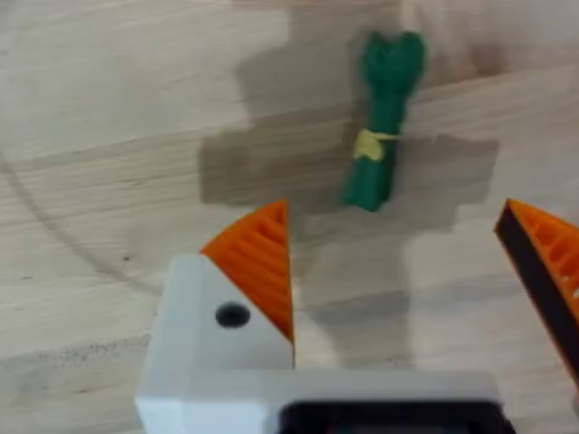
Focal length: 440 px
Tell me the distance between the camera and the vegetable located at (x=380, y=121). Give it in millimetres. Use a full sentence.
The scene depth at the vegetable located at (x=380, y=121) is 238 millimeters.
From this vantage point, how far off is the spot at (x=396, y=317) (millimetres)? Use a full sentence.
Looking through the camera, the spot at (x=396, y=317) is about 308 millimeters away.
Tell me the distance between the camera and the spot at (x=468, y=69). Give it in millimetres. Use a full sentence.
The photo places the spot at (x=468, y=69) at a depth of 260 millimeters.
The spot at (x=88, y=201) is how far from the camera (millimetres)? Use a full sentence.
The distance between the lens and the spot at (x=88, y=201) is 270 millimeters.
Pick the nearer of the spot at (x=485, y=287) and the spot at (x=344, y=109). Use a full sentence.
Weighing the spot at (x=485, y=287) against the spot at (x=344, y=109) for camera distance, the nearer is the spot at (x=344, y=109).
